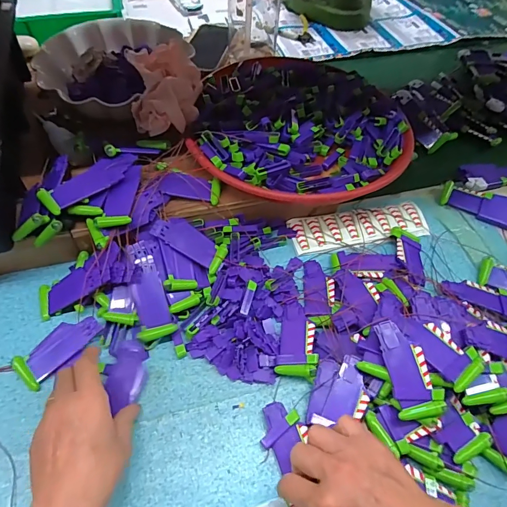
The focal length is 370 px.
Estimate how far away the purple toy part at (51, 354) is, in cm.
40.0
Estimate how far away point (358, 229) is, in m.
0.515
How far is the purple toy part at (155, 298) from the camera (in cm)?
41.2
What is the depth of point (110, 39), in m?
0.526
